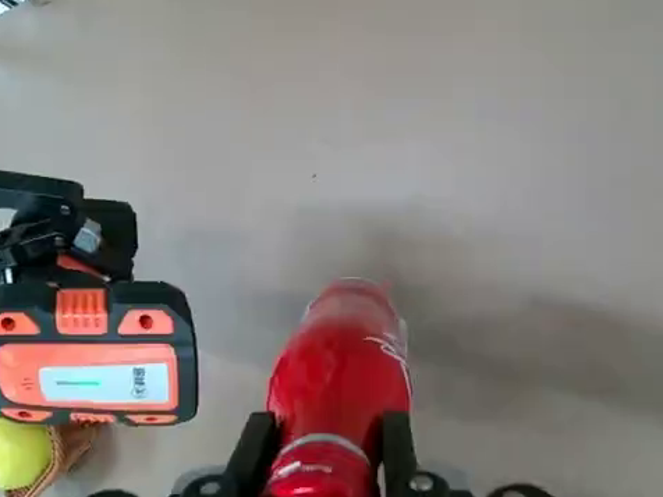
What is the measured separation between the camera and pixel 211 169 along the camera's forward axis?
58.0 centimetres

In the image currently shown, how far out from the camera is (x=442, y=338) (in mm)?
403

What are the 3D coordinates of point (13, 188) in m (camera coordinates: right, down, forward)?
(-0.169, -0.032, 0.295)

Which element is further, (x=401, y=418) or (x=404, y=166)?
(x=404, y=166)

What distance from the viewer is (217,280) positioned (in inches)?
22.45

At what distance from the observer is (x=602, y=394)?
0.330 metres

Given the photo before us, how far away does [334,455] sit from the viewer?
0.131 m

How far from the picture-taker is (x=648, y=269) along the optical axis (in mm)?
314

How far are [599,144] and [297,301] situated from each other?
0.935 feet

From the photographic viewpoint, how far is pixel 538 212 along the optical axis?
0.357 meters

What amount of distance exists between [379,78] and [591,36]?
0.544 ft

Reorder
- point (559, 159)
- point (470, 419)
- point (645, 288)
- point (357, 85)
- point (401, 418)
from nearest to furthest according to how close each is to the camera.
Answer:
point (401, 418) → point (645, 288) → point (559, 159) → point (470, 419) → point (357, 85)

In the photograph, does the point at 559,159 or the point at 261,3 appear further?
the point at 261,3

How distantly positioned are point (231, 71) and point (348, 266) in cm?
25.0

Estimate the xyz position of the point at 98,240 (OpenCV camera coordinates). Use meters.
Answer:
(-0.132, -0.005, 0.314)

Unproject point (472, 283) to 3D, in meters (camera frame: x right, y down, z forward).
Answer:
(0.103, 0.025, 0.387)

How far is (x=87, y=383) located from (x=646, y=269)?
315 mm

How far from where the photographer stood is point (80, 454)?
0.725 m

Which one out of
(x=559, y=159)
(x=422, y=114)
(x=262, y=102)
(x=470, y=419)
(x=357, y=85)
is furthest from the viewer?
(x=262, y=102)

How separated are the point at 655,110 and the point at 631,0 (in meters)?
0.072

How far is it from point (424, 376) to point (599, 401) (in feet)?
0.419

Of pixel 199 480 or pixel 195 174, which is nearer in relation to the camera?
pixel 199 480

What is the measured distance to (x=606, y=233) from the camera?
0.329 m
